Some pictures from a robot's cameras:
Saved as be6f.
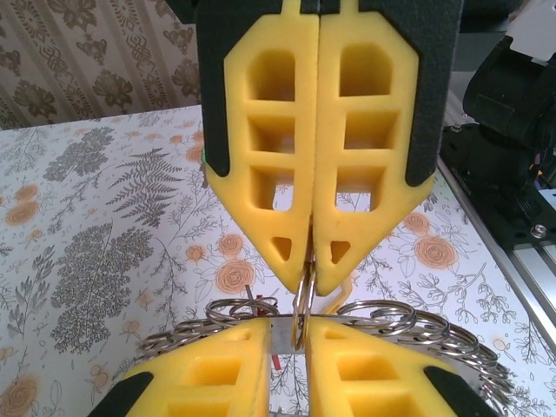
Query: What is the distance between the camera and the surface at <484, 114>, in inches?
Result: 12.6
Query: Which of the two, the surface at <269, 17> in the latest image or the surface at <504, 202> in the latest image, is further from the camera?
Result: surface at <504, 202> in the latest image
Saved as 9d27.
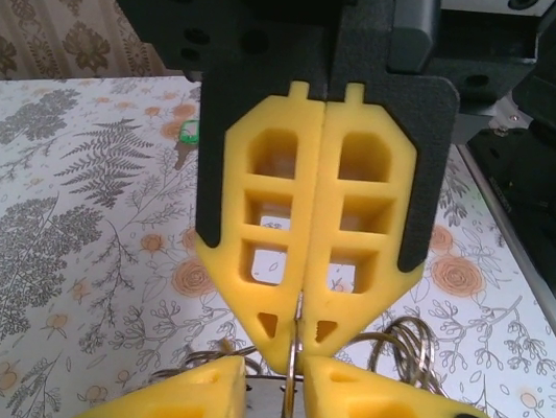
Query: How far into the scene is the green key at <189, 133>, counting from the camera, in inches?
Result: 18.1
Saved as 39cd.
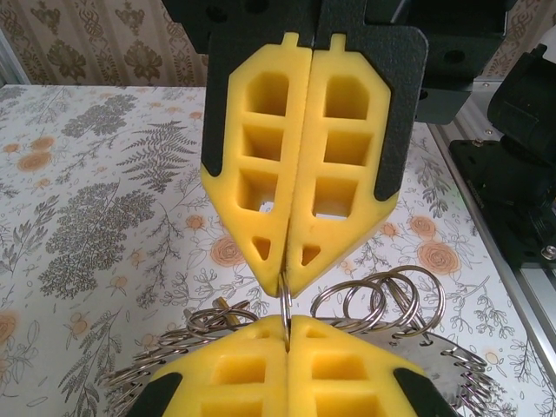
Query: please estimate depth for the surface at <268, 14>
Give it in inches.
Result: 3.3
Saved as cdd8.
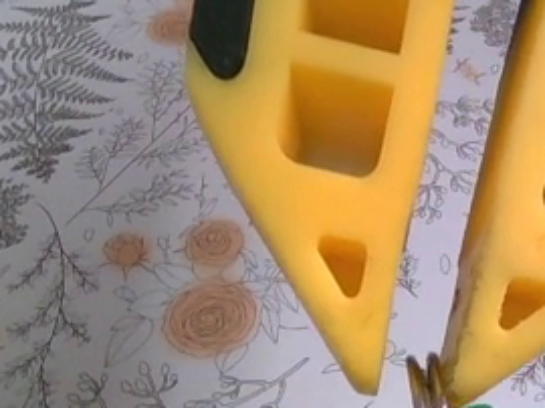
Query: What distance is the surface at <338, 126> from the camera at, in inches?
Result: 3.5
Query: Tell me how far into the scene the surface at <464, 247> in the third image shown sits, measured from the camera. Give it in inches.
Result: 13.3
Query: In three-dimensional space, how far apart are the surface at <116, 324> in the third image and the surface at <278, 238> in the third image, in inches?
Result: 10.0
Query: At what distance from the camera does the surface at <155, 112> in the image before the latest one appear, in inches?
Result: 20.5
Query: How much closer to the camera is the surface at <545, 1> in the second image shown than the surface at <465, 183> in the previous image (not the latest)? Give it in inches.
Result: 12.2
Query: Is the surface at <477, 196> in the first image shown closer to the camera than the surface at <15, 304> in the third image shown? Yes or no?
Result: no
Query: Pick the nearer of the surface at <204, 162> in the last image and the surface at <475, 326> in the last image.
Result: surface at <475, 326> in the last image
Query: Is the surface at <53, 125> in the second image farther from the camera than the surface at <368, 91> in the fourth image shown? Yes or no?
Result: yes
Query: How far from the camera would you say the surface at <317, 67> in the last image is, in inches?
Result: 3.2
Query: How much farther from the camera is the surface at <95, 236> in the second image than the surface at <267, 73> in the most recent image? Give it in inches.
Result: 10.5
